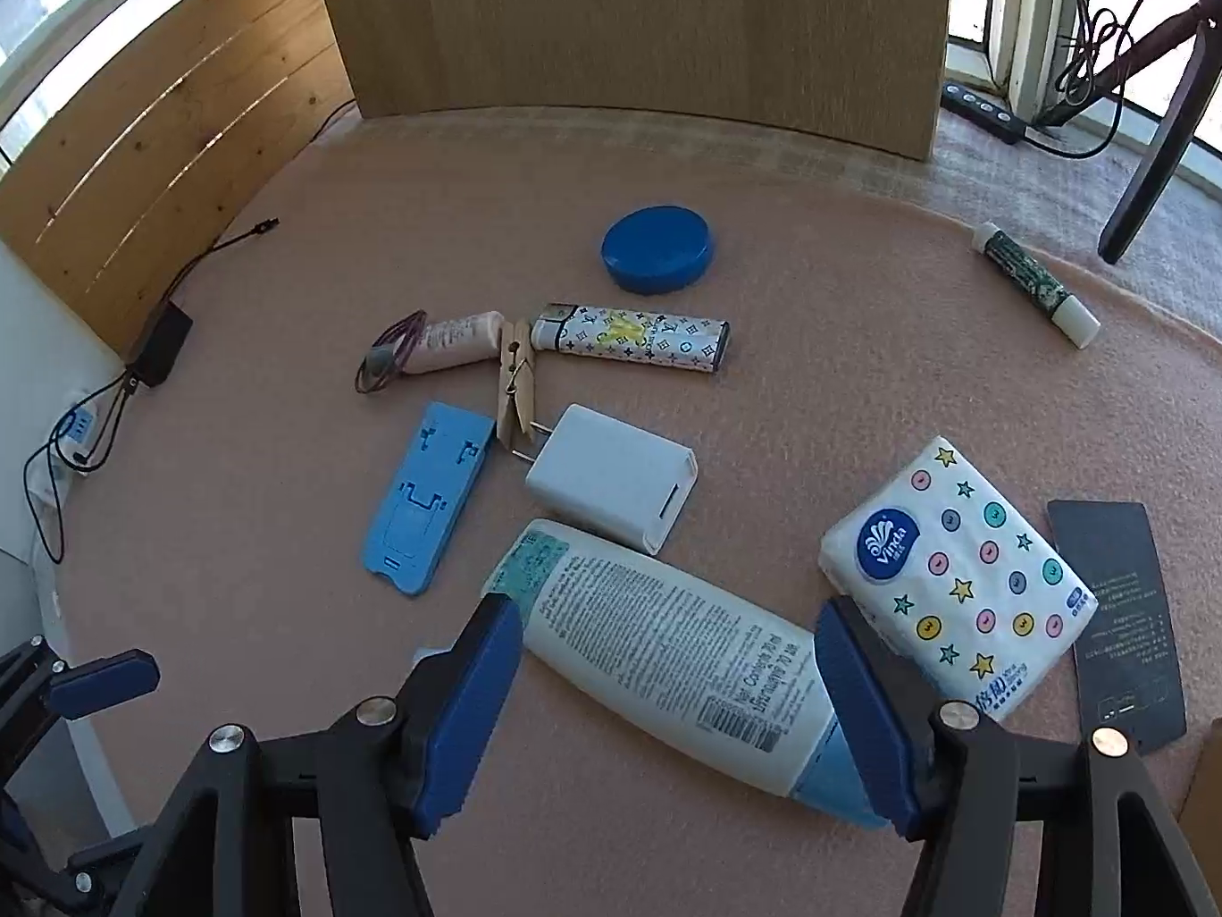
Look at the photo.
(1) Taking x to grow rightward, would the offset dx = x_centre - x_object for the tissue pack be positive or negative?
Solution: negative
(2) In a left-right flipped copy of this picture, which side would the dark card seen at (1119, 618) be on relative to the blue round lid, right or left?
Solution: left
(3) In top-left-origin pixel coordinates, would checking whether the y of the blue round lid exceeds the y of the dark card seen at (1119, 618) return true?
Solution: no
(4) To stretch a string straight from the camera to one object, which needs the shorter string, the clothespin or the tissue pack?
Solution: the tissue pack
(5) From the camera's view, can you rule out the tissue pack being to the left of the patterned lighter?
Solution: yes
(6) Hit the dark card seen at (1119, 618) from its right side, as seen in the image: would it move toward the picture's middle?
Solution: yes
